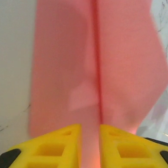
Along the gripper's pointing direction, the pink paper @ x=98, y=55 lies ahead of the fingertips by 3.5 cm.
